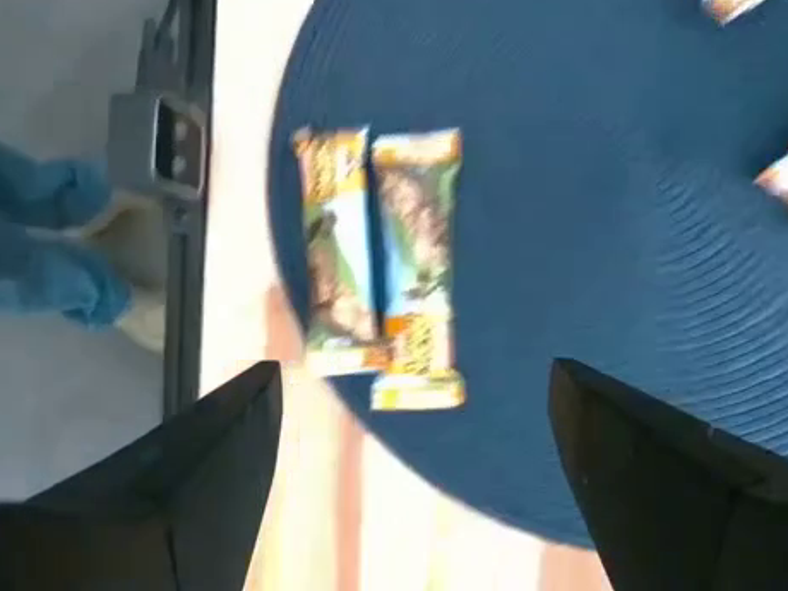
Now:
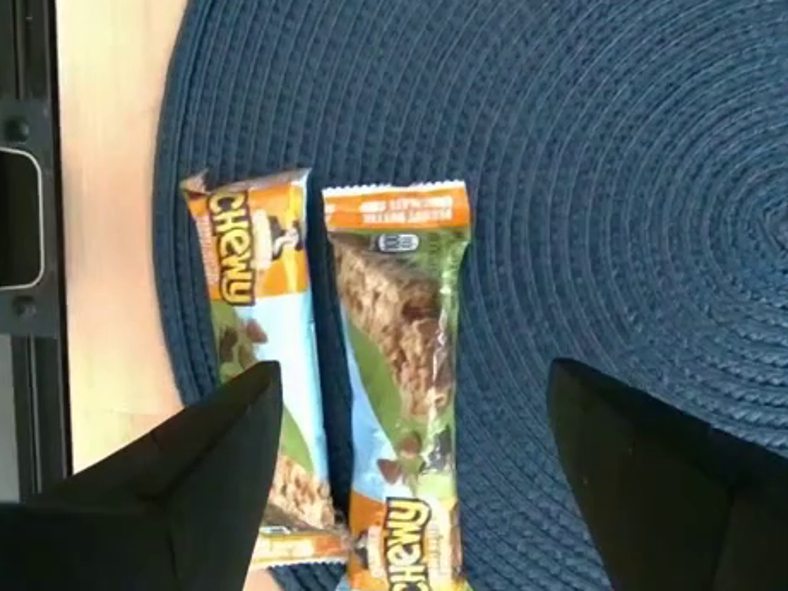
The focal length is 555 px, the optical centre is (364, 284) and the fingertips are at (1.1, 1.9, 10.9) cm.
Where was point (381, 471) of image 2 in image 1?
[403, 298]
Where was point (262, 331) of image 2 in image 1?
[337, 217]
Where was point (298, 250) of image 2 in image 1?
[361, 169]
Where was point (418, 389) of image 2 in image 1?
[427, 248]
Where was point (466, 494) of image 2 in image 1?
[456, 315]
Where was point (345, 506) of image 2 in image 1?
[382, 325]
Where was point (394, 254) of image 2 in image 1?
[415, 173]
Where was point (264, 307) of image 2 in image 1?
[339, 203]
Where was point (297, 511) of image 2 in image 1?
[353, 327]
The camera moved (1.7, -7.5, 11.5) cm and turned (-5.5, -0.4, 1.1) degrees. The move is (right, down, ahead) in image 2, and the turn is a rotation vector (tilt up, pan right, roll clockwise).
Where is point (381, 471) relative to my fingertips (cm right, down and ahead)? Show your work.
Same point in image 1: (403, 298)
Lens distortion: small
Corrected for the turn = (403, 298) rotated by (5.5, 0.4, -1.1) degrees = (407, 244)
Shift in y = 244 − 471 = -227 px
Pixels from centre = 244 − 284 = -40 px
Depth = (focal length × move down − pixels from centre × move ahead) / shift = (555 × (-7.5) − (-40) × 11.5) / (-227) = (-4162.5 − (-460)) / (-227) = -3702.5 / (-227) = 16.3 cm
Right of the camera = (x − centre x) × depth / focal length = (381 − 364) × 16.3 / 555 = 0.5 cm
Down from the camera = (y − centre y) × depth / focal length = (471 − 284) × 16.3 / 555 = 5.5 cm
From the fingertips = (right, down, depth) − fingertips = (0.5, 5.5, 16.3) − (1.1, 1.9, 10.9) = (-0.6, 3.6, 5.4) cm
Between the fingers? no
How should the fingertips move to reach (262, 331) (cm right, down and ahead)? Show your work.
Same point in image 1: (337, 217)
Lens distortion: small
Corrected for the turn = (337, 217) rotated by (5.5, 0.4, -1.1) degrees = (339, 163)
Shift in y = 163 − 331 = -168 px
Pixels from centre = 163 − 284 = -121 px
Depth = (focal length × move down − pixels from centre × move ahead) / shift = (555 × (-7.5) − (-121) × 11.5) / (-168) = (-4162.5 − (-1391.5)) / (-168) = -2771 / (-168) = 16.5 cm
Right of the camera = (x − centre x) × depth / focal length = (262 − 364) × 16.5 / 555 = -3.0 cm
Down from the camera = (y − centre y) × depth / focal length = (331 − 284) × 16.5 / 555 = 1.4 cm
From the fingertips = (right, down, depth) − fingertips = (-3.0, 1.4, 16.5) − (1.1, 1.9, 10.9) = (-4.1, -0.5, 5.6) cm
Between the fingers? no
